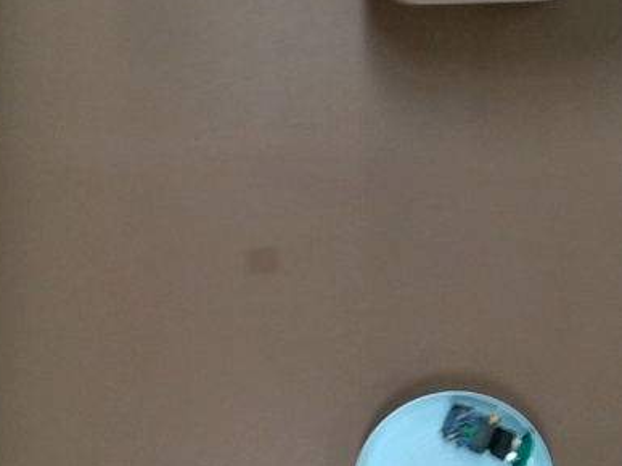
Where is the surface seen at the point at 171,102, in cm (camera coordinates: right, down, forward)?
(-13.1, -12.1, 60.0)

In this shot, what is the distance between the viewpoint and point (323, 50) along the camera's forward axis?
590 mm

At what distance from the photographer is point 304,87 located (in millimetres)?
590

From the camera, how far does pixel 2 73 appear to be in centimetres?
61.3

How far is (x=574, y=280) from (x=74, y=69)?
507 millimetres

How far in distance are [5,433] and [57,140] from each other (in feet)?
0.968

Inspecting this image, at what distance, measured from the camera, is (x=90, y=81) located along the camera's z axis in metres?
0.606

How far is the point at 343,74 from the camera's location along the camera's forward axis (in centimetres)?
58.8

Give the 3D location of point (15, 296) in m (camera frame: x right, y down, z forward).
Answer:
(-0.291, 0.063, 0.609)

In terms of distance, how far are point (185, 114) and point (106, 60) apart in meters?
0.091

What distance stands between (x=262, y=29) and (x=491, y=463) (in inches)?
18.04

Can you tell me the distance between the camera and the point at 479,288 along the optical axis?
0.575 metres

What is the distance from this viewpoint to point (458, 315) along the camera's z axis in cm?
57.5

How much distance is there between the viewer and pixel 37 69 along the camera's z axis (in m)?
0.611

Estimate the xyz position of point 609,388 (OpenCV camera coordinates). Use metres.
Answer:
(0.278, 0.144, 0.563)

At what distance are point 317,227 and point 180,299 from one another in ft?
0.486

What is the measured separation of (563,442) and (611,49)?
361 mm

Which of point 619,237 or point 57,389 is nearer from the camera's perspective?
point 619,237

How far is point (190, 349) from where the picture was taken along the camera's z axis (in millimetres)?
594
